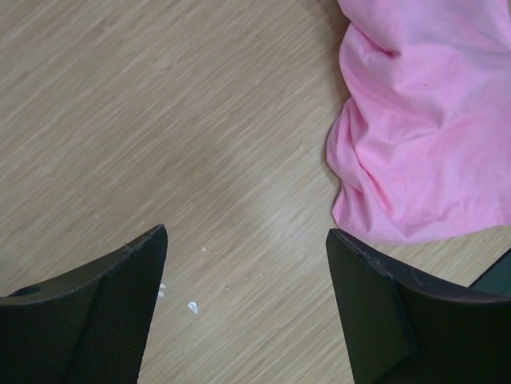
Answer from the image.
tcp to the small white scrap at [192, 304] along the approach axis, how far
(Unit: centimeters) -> About 5.8 cm, forward only.
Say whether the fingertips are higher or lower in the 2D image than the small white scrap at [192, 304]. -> In the 2D image, the fingertips appear higher than the small white scrap at [192, 304].
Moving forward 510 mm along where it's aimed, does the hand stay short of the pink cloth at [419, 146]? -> Nope
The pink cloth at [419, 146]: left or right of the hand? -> I'd say right.
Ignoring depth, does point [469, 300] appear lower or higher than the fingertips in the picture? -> Point [469, 300] is lower in the picture.
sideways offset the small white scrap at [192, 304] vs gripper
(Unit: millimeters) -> My estimate is 72 mm left.
